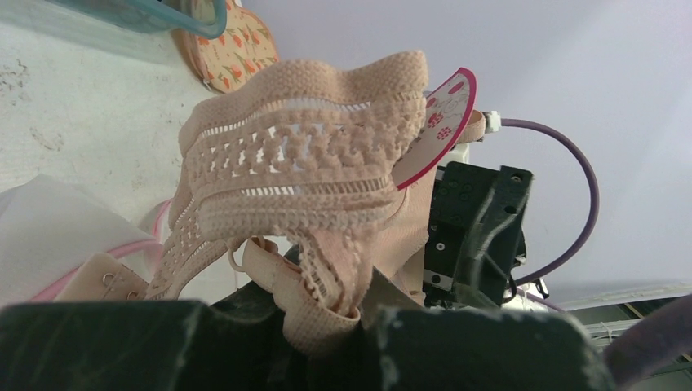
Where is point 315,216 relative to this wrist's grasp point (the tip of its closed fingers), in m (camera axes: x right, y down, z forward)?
(0.000, -0.014, -0.086)

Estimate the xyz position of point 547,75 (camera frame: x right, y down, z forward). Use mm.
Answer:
(410, -251, 703)

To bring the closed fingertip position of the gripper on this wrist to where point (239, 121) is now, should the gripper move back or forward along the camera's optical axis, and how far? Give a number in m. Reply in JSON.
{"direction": "back", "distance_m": 0.079}

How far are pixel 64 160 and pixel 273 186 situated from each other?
1.019 feet

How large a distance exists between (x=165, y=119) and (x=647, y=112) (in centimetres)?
87.2

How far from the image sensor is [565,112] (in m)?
0.724

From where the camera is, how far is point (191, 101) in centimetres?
47.5

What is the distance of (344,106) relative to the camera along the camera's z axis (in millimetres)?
68

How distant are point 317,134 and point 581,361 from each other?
1.99 inches

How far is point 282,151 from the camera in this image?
65mm

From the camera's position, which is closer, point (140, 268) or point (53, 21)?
point (140, 268)

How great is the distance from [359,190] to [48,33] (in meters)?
0.368

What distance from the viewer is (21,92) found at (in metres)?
0.265

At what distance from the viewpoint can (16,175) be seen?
0.819 ft

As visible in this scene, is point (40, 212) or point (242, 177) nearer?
point (242, 177)

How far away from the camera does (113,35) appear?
36.5 centimetres

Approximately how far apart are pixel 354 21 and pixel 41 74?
0.592 m

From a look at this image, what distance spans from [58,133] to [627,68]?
2.944 ft

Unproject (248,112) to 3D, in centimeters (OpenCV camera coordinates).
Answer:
(-1.9, -1.7, 6.9)

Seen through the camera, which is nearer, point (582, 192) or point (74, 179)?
point (74, 179)

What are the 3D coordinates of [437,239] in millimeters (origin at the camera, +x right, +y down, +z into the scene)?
(69, 30, 261)

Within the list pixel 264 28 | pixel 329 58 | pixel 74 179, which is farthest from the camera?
pixel 329 58

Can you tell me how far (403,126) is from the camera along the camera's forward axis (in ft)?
0.218

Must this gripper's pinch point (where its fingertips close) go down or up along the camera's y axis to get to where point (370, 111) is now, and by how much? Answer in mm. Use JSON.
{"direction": "up", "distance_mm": 34}

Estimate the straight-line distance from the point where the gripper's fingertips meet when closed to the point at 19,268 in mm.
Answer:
145

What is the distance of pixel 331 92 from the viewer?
0.068m

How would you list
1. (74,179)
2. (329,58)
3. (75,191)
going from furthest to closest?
(329,58)
(74,179)
(75,191)
